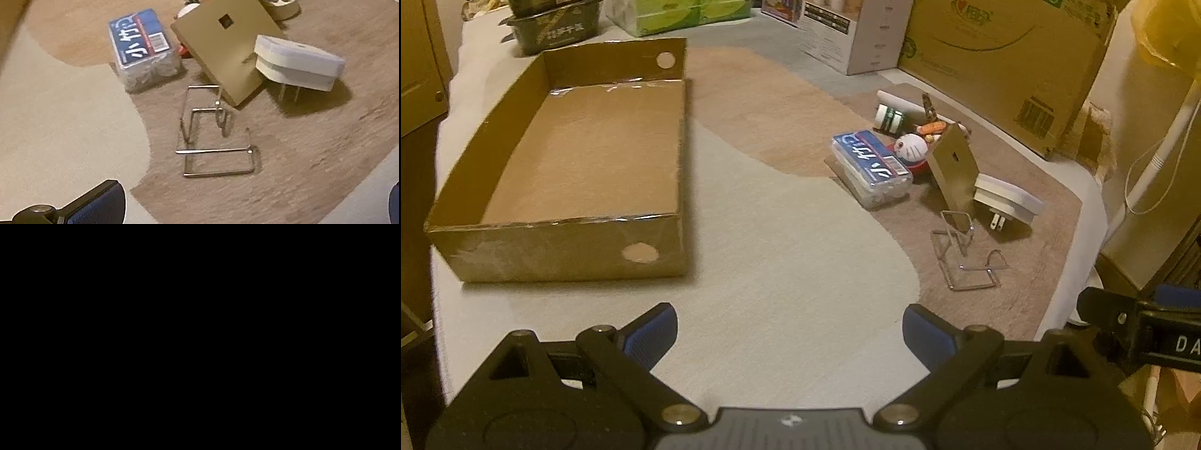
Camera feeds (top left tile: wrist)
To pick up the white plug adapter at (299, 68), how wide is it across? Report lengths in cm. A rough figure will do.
About 3 cm
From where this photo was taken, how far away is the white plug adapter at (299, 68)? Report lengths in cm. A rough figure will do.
About 30 cm
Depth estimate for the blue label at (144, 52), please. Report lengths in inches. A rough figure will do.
About 14 in
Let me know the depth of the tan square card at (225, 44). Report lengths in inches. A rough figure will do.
About 14 in
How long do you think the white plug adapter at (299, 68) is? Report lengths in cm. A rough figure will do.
About 7 cm
